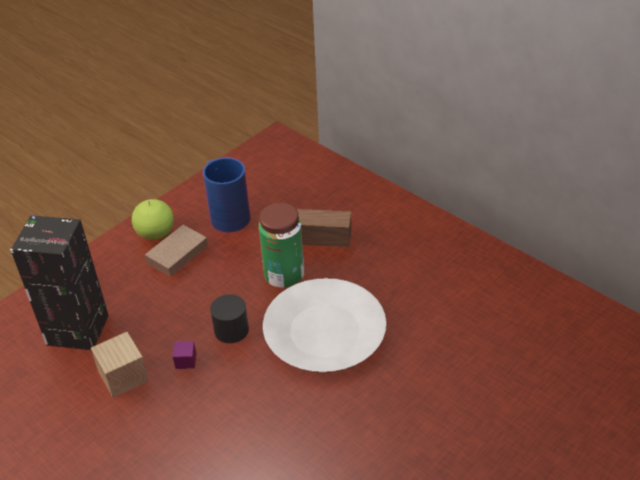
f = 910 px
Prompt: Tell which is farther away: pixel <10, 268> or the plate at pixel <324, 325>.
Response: pixel <10, 268>

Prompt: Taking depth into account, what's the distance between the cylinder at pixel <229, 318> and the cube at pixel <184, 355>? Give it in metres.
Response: approx. 0.08 m

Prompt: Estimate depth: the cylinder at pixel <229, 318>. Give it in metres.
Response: approx. 1.30 m

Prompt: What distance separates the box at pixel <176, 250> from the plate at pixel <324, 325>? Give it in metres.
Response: approx. 0.28 m

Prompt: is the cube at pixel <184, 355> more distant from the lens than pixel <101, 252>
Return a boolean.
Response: false

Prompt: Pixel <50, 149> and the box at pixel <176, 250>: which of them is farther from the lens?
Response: pixel <50, 149>

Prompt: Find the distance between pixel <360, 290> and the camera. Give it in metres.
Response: approx. 1.38 m

